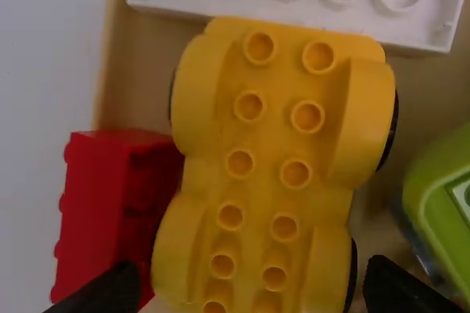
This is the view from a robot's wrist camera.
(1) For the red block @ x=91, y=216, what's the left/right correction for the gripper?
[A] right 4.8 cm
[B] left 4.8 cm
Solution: [B]
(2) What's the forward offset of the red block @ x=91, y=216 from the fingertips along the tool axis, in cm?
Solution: 0.6 cm
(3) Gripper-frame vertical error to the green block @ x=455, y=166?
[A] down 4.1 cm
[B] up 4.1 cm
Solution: [B]
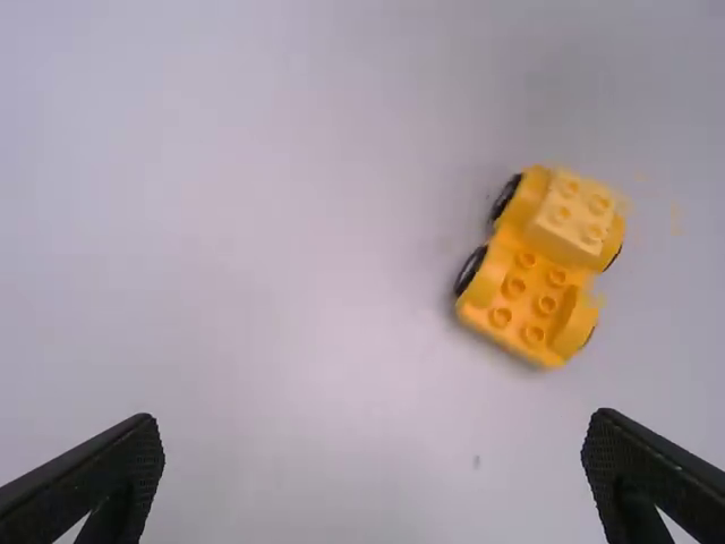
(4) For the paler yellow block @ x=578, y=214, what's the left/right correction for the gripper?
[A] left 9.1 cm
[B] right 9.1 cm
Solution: [B]
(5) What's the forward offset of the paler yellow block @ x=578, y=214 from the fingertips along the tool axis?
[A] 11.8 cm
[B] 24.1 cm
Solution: [A]
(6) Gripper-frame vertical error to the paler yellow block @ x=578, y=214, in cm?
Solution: up 1.1 cm
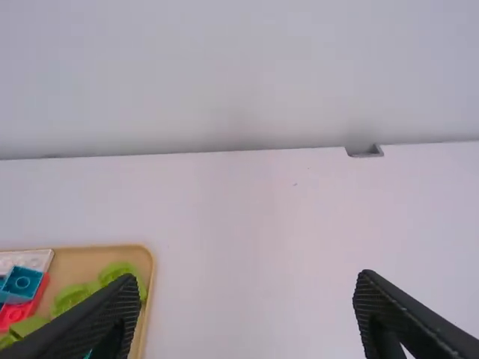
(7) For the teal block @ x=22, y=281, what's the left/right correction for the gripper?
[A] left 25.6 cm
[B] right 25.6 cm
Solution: [A]
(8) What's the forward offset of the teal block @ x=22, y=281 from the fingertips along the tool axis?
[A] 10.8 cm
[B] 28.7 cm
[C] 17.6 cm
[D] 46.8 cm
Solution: [C]
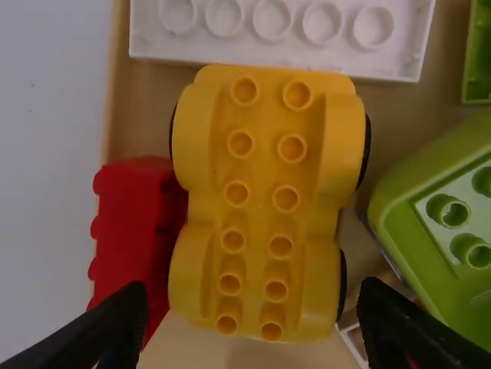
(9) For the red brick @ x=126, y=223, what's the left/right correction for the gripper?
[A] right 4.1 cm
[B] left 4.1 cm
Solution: [B]
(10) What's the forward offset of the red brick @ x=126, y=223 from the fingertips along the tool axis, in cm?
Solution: 1.2 cm
